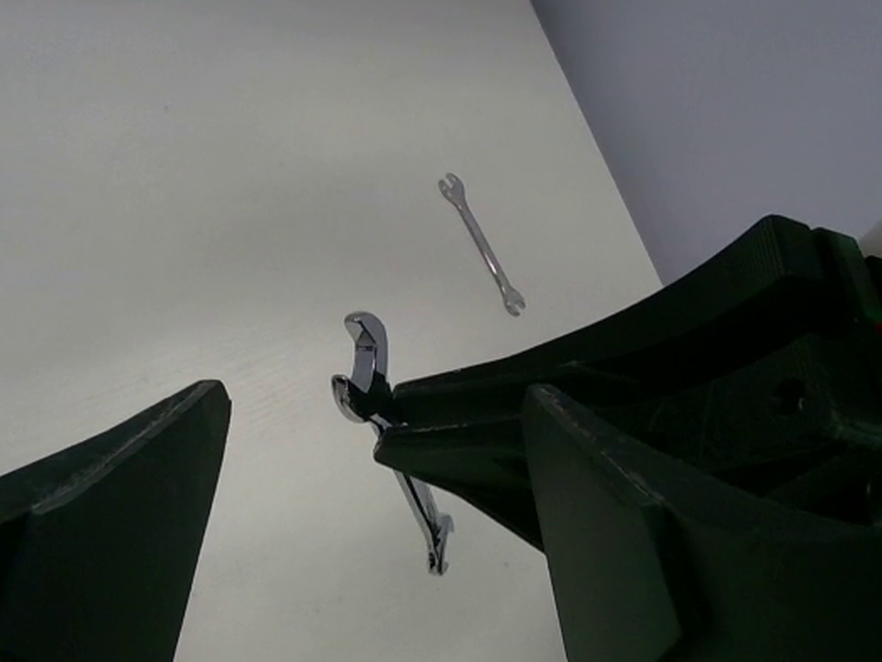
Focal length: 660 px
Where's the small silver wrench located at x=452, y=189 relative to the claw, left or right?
right

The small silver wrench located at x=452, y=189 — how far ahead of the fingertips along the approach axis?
approximately 368 mm

